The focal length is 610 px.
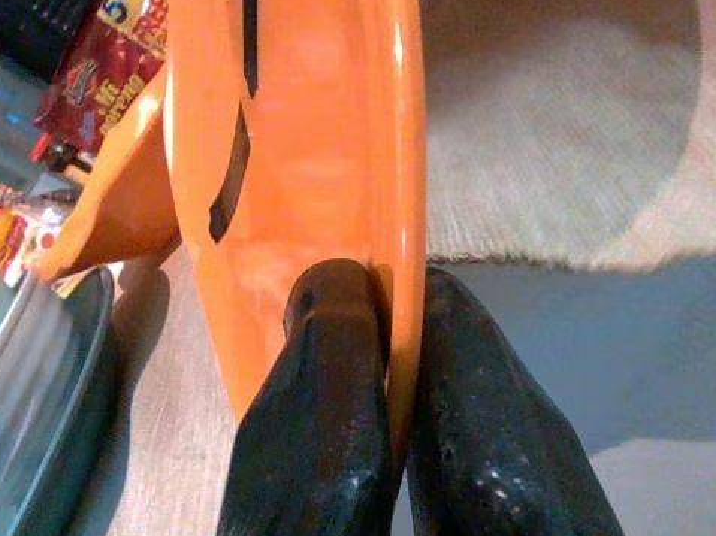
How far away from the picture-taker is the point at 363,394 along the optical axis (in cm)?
6.3

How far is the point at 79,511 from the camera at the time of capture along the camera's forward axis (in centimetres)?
29.2

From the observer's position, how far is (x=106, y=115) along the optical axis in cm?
54.8

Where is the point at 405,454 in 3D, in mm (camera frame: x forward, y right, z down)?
(71, 5, 22)

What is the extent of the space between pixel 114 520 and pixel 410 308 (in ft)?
0.812

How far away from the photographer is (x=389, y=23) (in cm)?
6.7

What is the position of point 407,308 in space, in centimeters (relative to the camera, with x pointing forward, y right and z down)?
(7.1, 0.6, 0.5)

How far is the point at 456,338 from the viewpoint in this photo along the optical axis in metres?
0.070

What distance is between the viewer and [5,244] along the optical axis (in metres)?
0.603

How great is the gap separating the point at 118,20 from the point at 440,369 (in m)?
0.536

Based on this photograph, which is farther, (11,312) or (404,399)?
(11,312)

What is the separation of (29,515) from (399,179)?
28.1 cm

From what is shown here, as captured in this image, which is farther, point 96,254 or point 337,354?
point 96,254

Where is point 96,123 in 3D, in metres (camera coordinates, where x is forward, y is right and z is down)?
(0.552, -0.246, -0.136)

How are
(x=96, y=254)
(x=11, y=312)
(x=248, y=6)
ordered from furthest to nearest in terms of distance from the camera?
(x=96, y=254), (x=11, y=312), (x=248, y=6)

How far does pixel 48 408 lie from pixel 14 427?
0.020 meters

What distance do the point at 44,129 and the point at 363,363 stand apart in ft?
1.950

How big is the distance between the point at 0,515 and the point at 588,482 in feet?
1.014

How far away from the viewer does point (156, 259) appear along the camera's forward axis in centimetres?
40.5

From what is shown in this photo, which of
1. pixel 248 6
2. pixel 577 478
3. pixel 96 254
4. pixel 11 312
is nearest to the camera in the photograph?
pixel 577 478

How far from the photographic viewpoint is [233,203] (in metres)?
0.168

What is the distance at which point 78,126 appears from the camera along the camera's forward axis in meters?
0.553

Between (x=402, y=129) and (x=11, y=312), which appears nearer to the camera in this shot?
(x=402, y=129)
